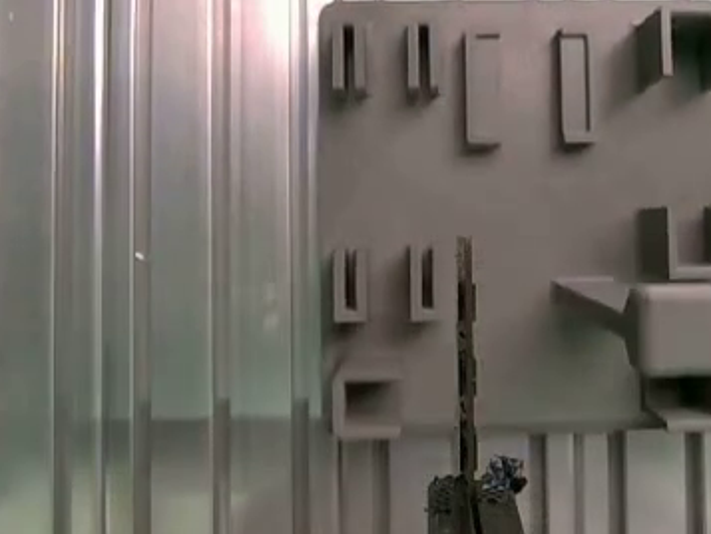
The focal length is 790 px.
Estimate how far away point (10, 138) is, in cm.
39.7
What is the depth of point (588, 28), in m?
0.40
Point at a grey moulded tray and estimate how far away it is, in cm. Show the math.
Location: (552, 132)
Opposite edges: (526, 3), (538, 429)
Size in pixels = √((538 − 526)² + (429 − 3)²) = 426 px
Real size ≈ 21.4 cm
Distance = focal length × real size ÷ size in pixels = 790 × 21.4 ÷ 426 = 39.7 cm
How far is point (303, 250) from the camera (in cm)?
39.8
